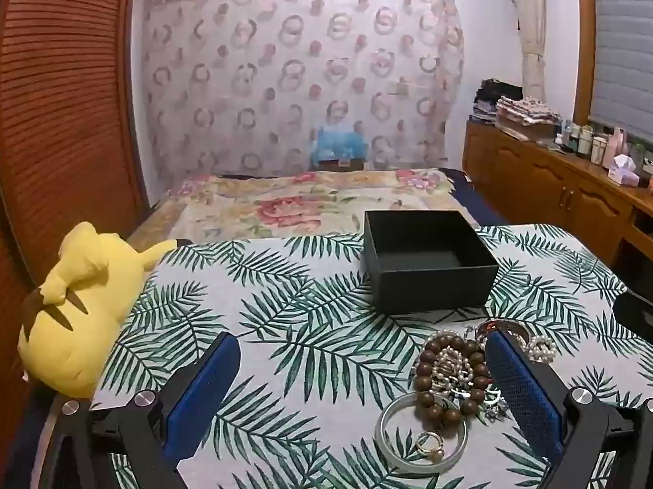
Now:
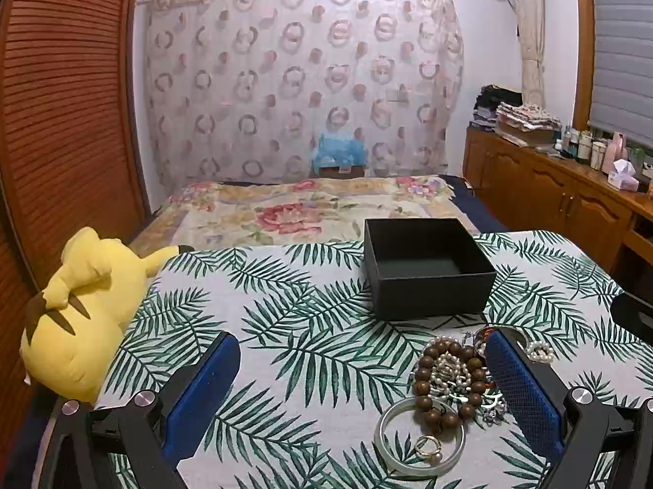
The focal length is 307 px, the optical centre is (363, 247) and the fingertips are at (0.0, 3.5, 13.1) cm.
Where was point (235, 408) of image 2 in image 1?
[233, 404]
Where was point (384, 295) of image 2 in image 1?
[385, 288]
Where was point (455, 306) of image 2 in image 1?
[457, 299]
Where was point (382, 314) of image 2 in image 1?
[382, 307]
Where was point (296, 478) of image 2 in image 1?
[295, 476]
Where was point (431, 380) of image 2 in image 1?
[433, 375]
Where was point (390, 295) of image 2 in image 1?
[391, 288]
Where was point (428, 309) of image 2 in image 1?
[429, 302]
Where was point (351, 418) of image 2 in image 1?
[351, 414]
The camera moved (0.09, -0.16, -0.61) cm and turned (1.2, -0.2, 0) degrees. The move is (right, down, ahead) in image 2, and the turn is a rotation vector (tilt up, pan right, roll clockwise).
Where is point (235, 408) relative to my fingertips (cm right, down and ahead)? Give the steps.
In image 1: (233, 404)
Lens distortion: too large to triangulate
Depth by eye ≈ 21.6 cm
Right of the camera ≈ -10.7 cm
Down from the camera ≈ 13.6 cm
Offset = (right, down, depth) - fingertips = (-10.7, 13.6, 21.6) - (0.0, 3.5, 13.1) = (-10.7, 10.1, 8.5) cm
Would the fingertips close on that exact spot? no
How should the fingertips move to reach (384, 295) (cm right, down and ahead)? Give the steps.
In image 1: (385, 288)
Lens distortion: small
Without the rotation = (385, 288) rotated by (-1.2, 0.2, 0) degrees = (386, 295)
Parallax in x = 386 - 384 = 2 px, too small to triangulate
Depth by eye ≈ 29.8 cm
Right of the camera ≈ 2.1 cm
Down from the camera ≈ 4.8 cm
Offset = (right, down, depth) - fingertips = (2.1, 4.8, 29.8) - (0.0, 3.5, 13.1) = (2.1, 1.3, 16.7) cm
Would the fingertips close on that exact spot? no
